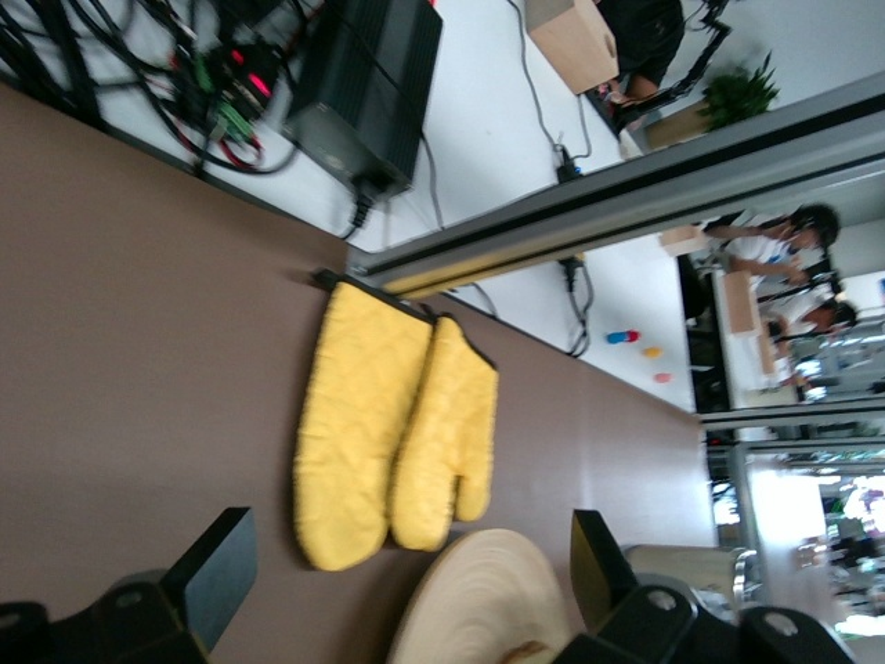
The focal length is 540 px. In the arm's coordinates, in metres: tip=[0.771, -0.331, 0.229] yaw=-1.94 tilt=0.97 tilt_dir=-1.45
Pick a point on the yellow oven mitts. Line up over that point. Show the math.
Yellow oven mitts: at (394, 423)
Going straight down, the gripper lands at: (106, 532)
Error right in the image ≈ 0.217 m
Error up in the image ≈ 0.084 m
Image right, in the arm's axes = (cos(yaw), sin(yaw)) = (cos(-1.94), sin(-1.94)) = (-0.361, -0.933)
Image up, in the arm's axes = (-sin(yaw), cos(yaw)) = (0.933, -0.361)
Move = error right × image right + error up × image up = 0.217 × (-0.361, -0.933) + 0.084 × (0.933, -0.361) = (0.000, -0.233) m
Target = tip + move = (0.771, -0.331) + (0.000, -0.233) = (0.771, -0.564) m
Length of the move = √(0.000² + (-0.233)²) = 0.233 m
Lined up already (within 0.02 m)? 0.233 ≥ 0.02, so no
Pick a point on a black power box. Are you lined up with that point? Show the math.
Black power box: at (364, 86)
Going straight down, the gripper lands at: (106, 532)
Error right in the image ≈ 0.128 m
Error up in the image ≈ 0.368 m
Image right, in the arm's axes = (cos(yaw), sin(yaw)) = (cos(-1.94), sin(-1.94)) = (-0.361, -0.933)
Image up, in the arm's axes = (-sin(yaw), cos(yaw)) = (0.933, -0.361)
Move = error right × image right + error up × image up = 0.128 × (-0.361, -0.933) + 0.368 × (0.933, -0.361) = (0.297, -0.252) m
Target = tip + move = (0.771, -0.331) + (0.297, -0.252) = (1.068, -0.583) m
Length of the move = √(0.297² + (-0.252)²) = 0.390 m
Lined up (within 0.02 m)? 0.390 ≥ 0.02, so no
